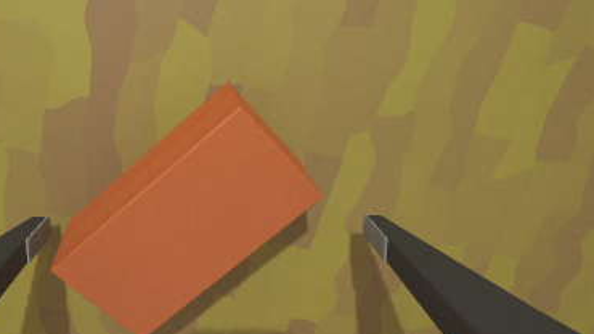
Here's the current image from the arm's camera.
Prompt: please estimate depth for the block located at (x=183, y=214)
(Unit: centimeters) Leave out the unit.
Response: 12.6

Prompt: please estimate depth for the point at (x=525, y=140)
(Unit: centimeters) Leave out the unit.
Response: 18.4

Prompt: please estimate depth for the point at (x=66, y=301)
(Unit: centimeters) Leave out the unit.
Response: 16.1

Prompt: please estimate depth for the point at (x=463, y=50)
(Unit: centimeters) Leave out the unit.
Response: 16.0

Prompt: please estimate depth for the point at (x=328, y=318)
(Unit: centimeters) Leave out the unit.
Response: 19.8

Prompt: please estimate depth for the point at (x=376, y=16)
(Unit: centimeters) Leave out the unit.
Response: 14.7

